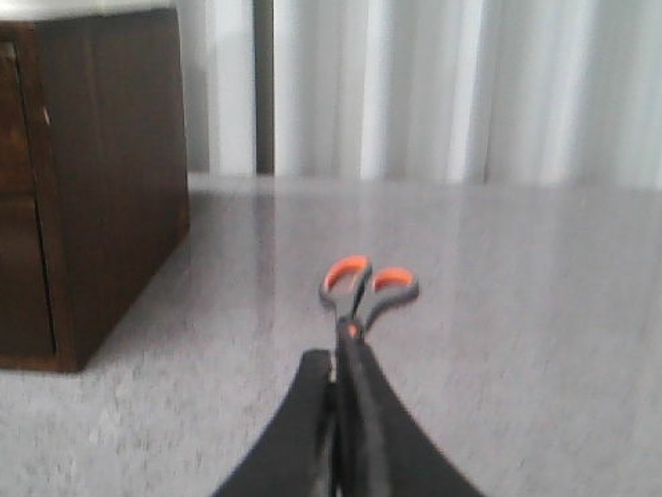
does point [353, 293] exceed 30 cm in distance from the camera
yes
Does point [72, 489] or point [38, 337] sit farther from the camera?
point [38, 337]
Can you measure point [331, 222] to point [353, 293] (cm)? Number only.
18.2
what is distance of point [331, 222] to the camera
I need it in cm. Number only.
68.7
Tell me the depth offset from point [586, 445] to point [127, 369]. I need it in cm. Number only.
5.6
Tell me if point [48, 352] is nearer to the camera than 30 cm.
no
